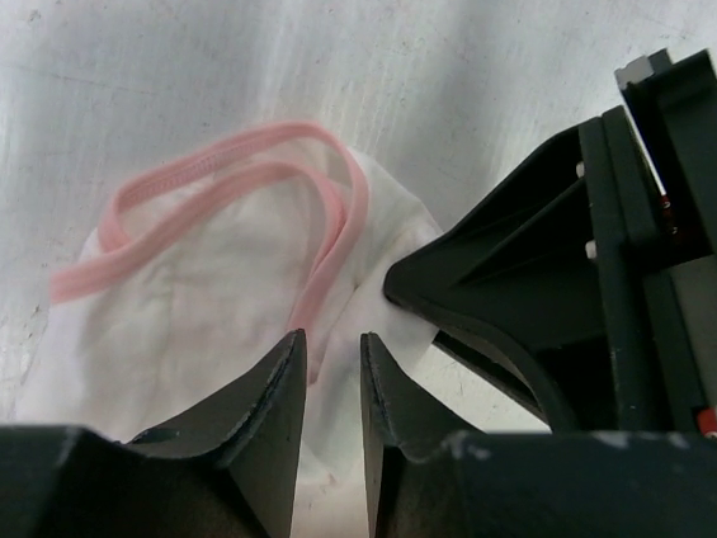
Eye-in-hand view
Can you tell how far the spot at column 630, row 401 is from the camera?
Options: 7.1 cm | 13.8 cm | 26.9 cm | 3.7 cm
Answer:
7.1 cm
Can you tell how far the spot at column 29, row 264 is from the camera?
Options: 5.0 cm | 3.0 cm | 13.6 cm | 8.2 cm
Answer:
13.6 cm
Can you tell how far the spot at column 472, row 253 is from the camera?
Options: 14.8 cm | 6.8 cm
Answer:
14.8 cm
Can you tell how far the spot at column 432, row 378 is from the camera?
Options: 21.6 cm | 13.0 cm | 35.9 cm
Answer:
21.6 cm
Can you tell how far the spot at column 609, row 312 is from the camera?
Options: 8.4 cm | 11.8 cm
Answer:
8.4 cm
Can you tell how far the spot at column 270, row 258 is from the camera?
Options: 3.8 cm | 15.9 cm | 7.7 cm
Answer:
15.9 cm
